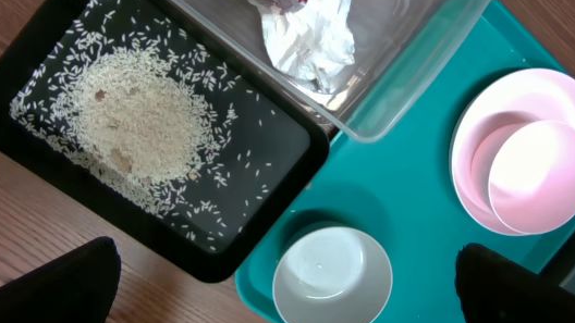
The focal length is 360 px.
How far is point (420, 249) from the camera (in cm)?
40.5
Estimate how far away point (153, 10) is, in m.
0.329
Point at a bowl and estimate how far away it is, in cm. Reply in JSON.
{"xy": [541, 171], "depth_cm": 40.6}
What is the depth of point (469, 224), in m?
0.409
